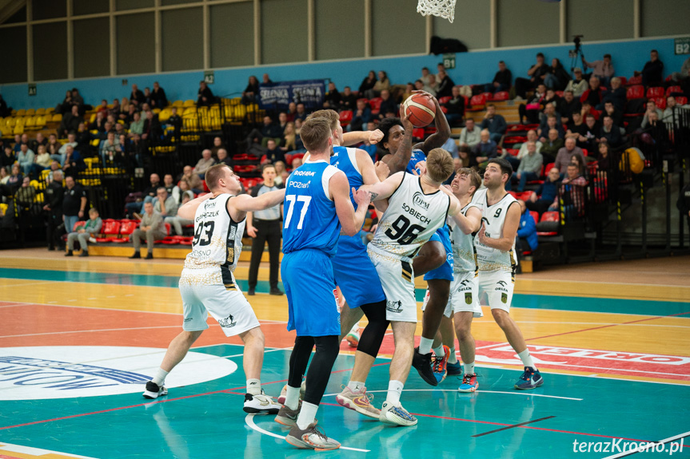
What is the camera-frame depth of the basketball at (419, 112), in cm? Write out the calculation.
Edges: (419, 93), (419, 127)
True size across the line of sight ≈ 27.7 cm
Size in the image = 127 − 93 = 34 px
Focal length ≈ 830 px
Distance from the camera = focal length × true size ÷ size in the image = 830 × 27.7 ÷ 34 = 676.2 cm
